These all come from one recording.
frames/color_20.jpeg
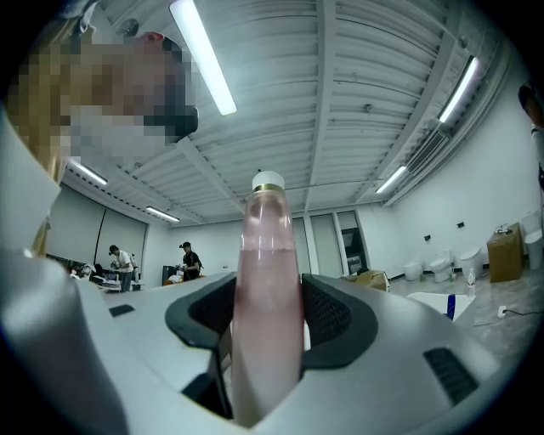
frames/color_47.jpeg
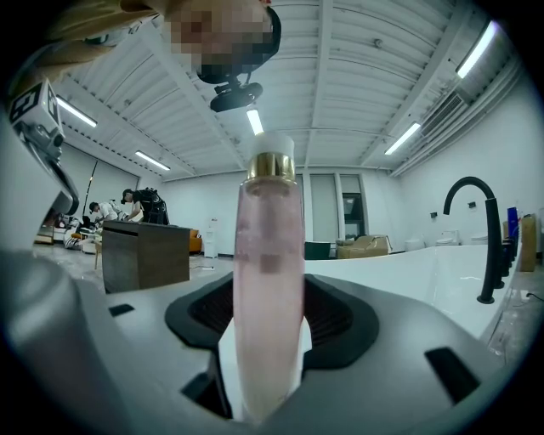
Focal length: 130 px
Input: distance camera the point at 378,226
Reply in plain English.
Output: Along the camera's viewing axis, the point at 378,226 is 10.1 ft out.
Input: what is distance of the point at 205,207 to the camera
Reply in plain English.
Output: From the look of it, the point at 205,207 is 13.1 ft from the camera.
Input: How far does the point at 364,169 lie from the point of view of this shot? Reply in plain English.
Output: The point at 364,169 is at a depth of 11.3 ft.
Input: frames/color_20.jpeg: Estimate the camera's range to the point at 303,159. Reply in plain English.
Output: The distance between the lens and the point at 303,159 is 7.3 ft.
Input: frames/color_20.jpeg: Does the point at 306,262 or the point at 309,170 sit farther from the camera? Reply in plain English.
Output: As for the point at 306,262 and the point at 309,170, the farther away is the point at 306,262.
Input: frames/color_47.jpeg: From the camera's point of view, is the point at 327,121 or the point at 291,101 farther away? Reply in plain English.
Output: Of the two, the point at 291,101 and the point at 327,121, the farther is the point at 327,121.
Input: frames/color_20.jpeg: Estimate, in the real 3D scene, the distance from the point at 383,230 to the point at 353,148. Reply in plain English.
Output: In the real scene, the point at 383,230 and the point at 353,148 are separated by 10.6 ft, point to point.
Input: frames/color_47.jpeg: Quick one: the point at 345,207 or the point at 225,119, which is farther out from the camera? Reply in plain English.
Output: Of the point at 225,119 and the point at 345,207, the more distant from the viewpoint is the point at 345,207.
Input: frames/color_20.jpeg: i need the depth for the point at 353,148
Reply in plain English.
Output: The estimated depth of the point at 353,148 from the camera is 6.4 ft.
